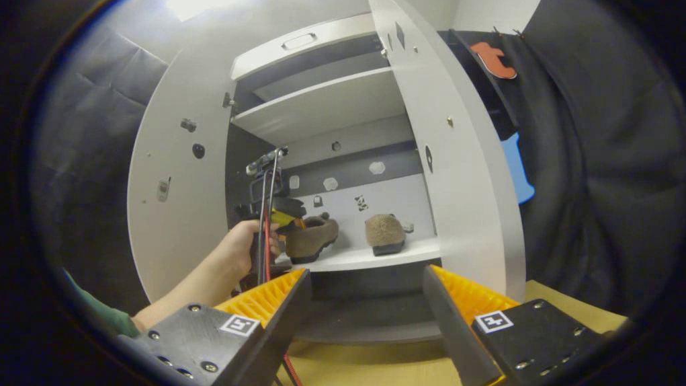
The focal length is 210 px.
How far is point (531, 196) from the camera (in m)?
0.614
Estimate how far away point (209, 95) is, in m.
0.412
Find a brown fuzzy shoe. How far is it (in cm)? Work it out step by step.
Position in the image: (383, 229)
Edges: (366, 237), (404, 230)
Size in pixels = sqrt((404 - 366)**2 + (237 - 230)**2) = 39 px
True size ~ 7.2 cm
Depth = focal length * true size / size in pixels = 210 * 7.2 / 39 = 38.8 cm
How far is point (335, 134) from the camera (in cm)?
72.0
